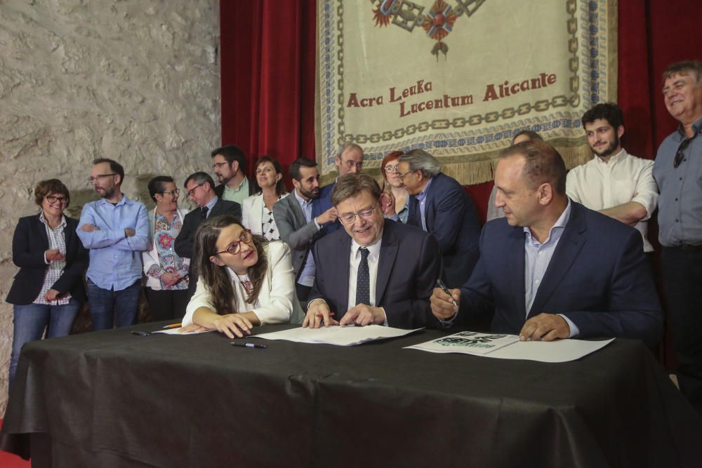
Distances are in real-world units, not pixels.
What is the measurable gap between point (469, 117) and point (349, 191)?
2039 mm

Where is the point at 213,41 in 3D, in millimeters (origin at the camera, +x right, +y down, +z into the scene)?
(-1320, -1841, 5703)

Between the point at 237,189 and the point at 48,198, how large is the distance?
1.41 meters

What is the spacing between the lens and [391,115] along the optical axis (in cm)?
454

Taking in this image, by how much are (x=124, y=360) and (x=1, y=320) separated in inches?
119

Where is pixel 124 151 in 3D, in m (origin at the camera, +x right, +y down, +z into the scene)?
(-1.85, -0.67, 4.87)

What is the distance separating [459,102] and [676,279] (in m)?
1.94

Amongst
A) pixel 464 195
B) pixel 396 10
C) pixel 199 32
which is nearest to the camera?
pixel 464 195

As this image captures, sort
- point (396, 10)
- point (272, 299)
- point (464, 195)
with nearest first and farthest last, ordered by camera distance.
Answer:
point (272, 299) → point (464, 195) → point (396, 10)

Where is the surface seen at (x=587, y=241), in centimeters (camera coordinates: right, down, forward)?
(74, 2, 188)

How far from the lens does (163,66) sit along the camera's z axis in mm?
5254

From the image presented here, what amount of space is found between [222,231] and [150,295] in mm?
2251

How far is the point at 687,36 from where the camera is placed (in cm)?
341

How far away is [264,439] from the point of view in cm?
133

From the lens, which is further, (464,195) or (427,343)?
(464,195)

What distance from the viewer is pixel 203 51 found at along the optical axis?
562 cm

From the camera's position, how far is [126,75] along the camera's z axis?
4.94m

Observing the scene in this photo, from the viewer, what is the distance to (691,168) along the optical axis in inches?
111

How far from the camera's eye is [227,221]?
96.7 inches

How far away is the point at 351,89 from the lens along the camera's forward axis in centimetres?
476

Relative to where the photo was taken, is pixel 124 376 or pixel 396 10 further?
pixel 396 10

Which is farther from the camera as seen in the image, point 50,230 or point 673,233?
point 50,230

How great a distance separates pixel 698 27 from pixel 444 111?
1591 millimetres
